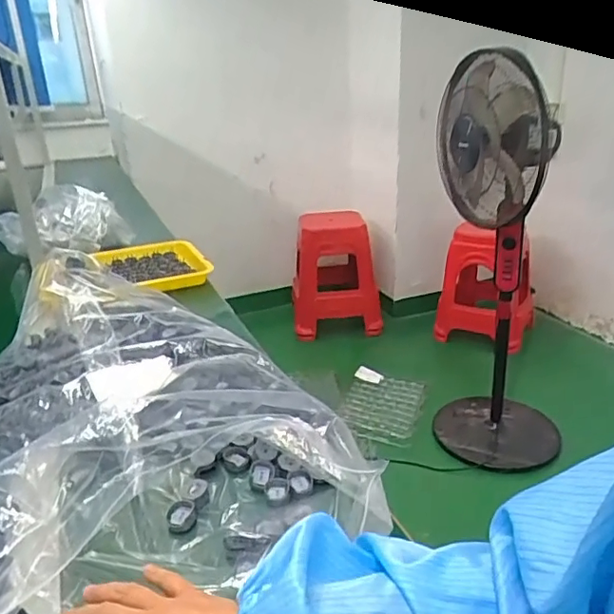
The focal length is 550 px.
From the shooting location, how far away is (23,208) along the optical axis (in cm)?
117.7

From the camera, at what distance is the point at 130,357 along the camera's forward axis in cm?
72.1

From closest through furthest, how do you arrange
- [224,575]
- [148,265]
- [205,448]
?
1. [224,575]
2. [205,448]
3. [148,265]

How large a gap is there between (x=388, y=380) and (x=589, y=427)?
27.29 inches

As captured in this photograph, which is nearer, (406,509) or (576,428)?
(406,509)

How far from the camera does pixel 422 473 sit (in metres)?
1.65

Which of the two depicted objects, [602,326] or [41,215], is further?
[602,326]

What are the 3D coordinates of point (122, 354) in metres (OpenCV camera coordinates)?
(-0.238, 0.062, 0.714)

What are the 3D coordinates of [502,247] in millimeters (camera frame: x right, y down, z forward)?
(525, -160, 1490)

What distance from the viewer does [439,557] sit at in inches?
15.39

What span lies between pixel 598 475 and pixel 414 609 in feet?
0.48

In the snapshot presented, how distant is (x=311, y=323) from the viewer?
246.0 cm

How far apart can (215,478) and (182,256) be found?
2.331 ft

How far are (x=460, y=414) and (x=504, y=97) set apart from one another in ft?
3.30

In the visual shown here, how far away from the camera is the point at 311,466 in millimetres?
569

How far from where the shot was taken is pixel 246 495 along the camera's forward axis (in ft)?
1.83

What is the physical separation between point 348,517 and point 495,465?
1.25m

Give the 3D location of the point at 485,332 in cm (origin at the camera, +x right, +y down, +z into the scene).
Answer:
(76.9, 10.9, 239.0)

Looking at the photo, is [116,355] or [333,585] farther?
[116,355]

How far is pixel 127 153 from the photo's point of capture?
99.54 inches

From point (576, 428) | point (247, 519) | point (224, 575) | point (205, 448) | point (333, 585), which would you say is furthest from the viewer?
point (576, 428)

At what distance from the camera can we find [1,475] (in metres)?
0.48

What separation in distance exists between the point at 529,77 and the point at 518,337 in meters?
1.23
